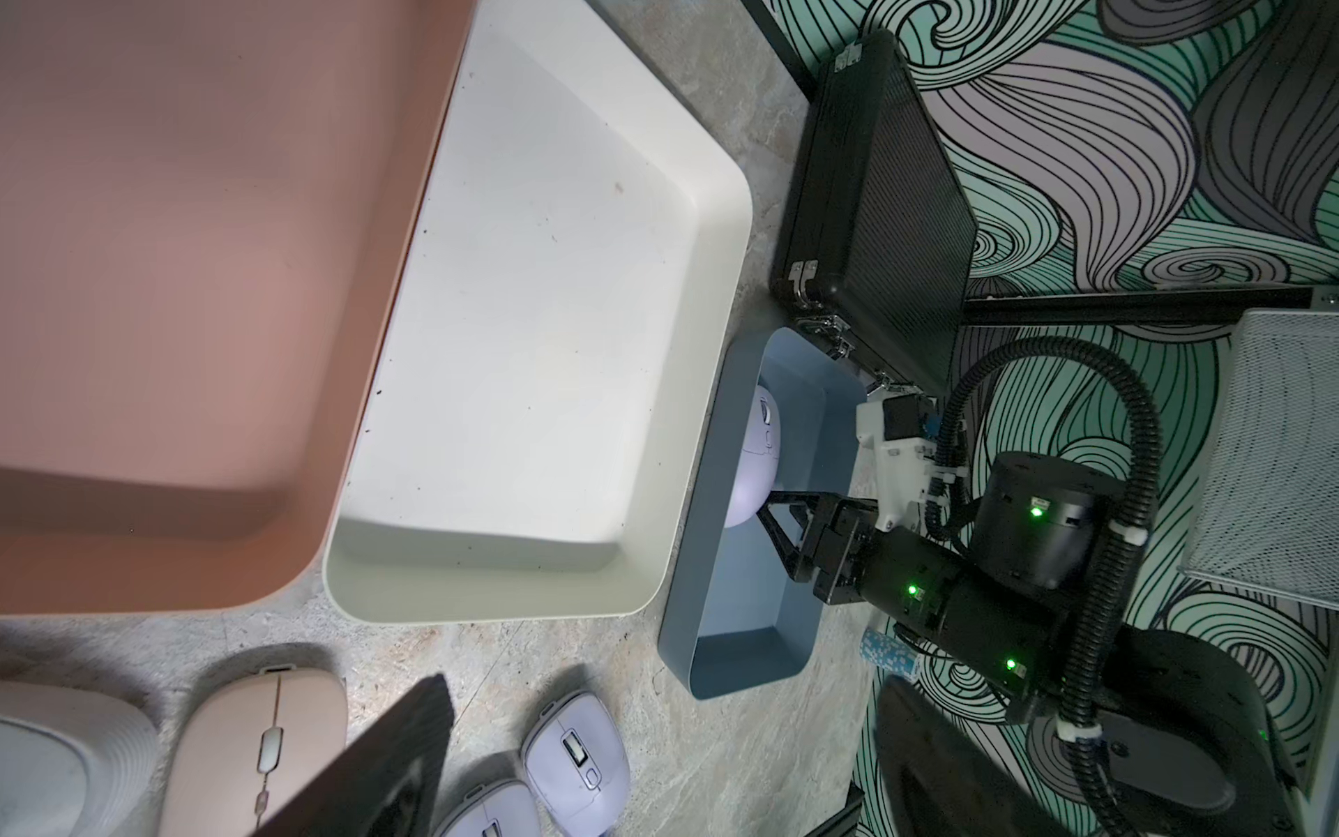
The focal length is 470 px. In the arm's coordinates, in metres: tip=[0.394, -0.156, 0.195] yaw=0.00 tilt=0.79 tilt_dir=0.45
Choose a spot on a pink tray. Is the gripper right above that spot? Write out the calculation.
Pink tray: pixel (220, 137)
Spot straight below the gripper: (409, 495)
Gap right in the image: about -0.052 m
Gap up in the image: about 0.136 m
Image right, in the arm's axes = (cos(yaw), sin(yaw)) = (cos(0.00), sin(0.00)) = (1.000, 0.000)
Image up, in the arm's axes = (-sin(yaw), cos(yaw)) = (0.000, 1.000)
Move = gap right * image right + gap up * image up = -0.052 * (1.000, 0.000) + 0.136 * (0.000, 1.000) = (-0.052, 0.136) m
Target = tip + move = (0.394, -0.156) + (-0.052, 0.136) = (0.342, -0.020) m
Length of the move = sqrt((-0.052)^2 + 0.136^2) = 0.146 m
Lined up (within 0.02 m)? 0.146 >= 0.02, so no
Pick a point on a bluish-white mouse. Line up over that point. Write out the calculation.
Bluish-white mouse: pixel (574, 754)
Spot straight below the gripper: (409, 495)
Gap right in the image: about 0.074 m
Gap up in the image: about -0.164 m
Image right, in the arm's axes = (cos(yaw), sin(yaw)) = (cos(0.00), sin(0.00)) = (1.000, 0.000)
Image up, in the arm's axes = (-sin(yaw), cos(yaw)) = (0.000, 1.000)
Move = gap right * image right + gap up * image up = 0.074 * (1.000, 0.000) + (-0.164) * (0.000, 1.000) = (0.074, -0.164) m
Target = tip + move = (0.394, -0.156) + (0.074, -0.164) = (0.468, -0.320) m
Length of the move = sqrt(0.074^2 + (-0.164)^2) = 0.180 m
Lined up to begin with (within 0.02 m)? 0.180 >= 0.02, so no
